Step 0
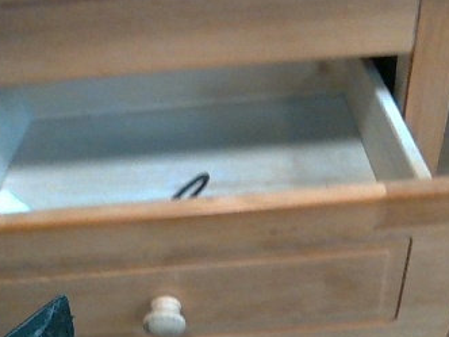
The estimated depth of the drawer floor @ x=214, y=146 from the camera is 509 mm.
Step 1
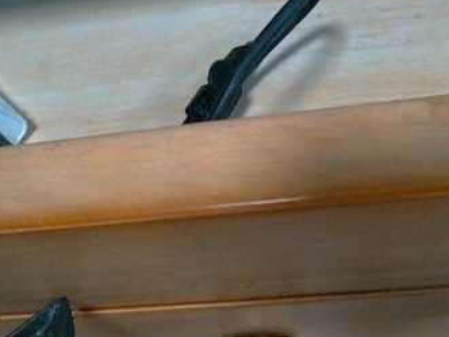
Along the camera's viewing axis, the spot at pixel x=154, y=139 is 76 mm out.
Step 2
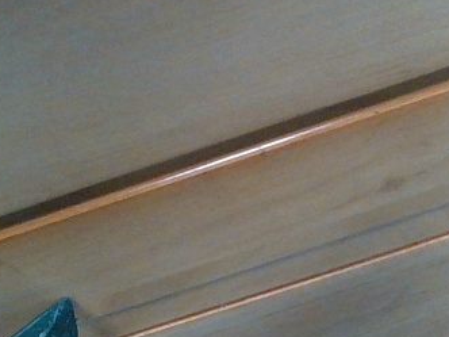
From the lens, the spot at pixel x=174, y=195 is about 86 mm away.
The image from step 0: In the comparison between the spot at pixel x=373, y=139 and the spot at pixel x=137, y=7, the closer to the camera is the spot at pixel x=137, y=7.
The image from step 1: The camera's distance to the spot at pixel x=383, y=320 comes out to 112 mm.
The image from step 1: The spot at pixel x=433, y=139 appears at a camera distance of 68 mm.
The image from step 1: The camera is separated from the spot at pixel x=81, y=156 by 78 mm.
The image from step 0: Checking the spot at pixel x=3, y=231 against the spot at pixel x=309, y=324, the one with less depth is the spot at pixel x=3, y=231.
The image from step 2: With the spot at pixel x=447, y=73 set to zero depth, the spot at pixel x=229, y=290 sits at 29 mm.
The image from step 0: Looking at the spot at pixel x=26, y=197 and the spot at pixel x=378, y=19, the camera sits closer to the spot at pixel x=378, y=19.
